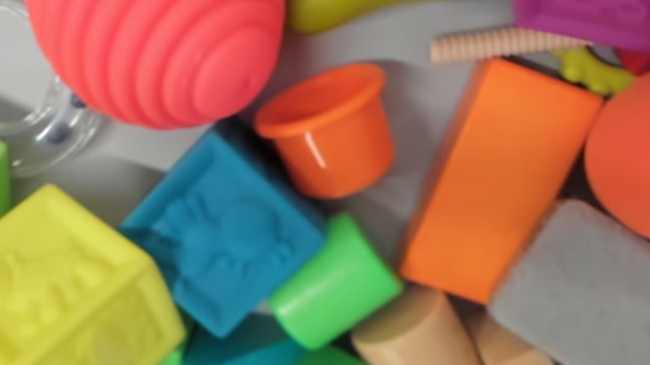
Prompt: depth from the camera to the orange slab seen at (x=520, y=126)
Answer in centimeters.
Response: 23.7 cm, roughly.

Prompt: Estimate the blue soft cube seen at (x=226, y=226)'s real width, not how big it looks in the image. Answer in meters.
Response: I'd say 0.057 m.

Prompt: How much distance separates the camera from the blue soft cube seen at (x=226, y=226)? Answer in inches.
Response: It's about 8.6 in away.

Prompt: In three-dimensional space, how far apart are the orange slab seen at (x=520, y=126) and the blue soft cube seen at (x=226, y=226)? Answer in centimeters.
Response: Somewhere around 11.5 cm.

